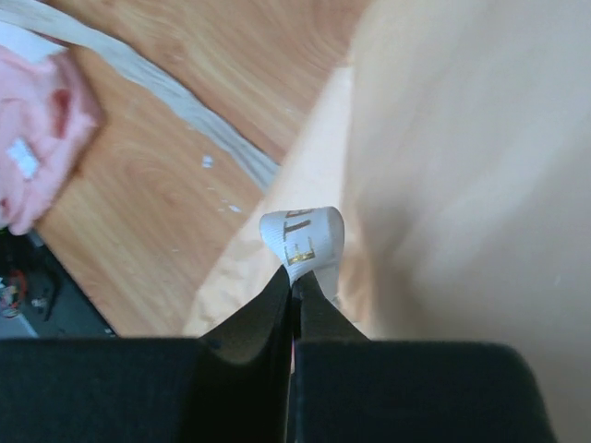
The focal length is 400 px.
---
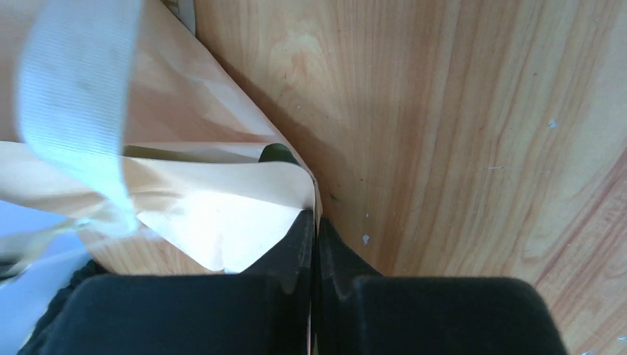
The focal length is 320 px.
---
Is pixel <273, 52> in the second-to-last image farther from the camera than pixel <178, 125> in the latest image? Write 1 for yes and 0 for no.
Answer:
1
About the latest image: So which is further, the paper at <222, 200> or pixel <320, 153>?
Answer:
the paper at <222, 200>
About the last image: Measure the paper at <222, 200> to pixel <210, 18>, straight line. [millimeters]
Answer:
roughly 86mm
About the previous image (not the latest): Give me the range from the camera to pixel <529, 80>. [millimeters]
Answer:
roughly 178mm
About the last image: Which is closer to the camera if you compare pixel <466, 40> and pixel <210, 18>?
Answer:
pixel <466, 40>
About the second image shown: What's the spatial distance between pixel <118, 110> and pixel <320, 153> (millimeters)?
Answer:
roughly 88mm
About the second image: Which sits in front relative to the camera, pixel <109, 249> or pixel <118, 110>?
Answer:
pixel <118, 110>
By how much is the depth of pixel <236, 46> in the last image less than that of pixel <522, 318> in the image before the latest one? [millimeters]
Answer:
63mm
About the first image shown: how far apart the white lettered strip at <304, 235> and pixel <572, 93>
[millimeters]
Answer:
roughly 140mm
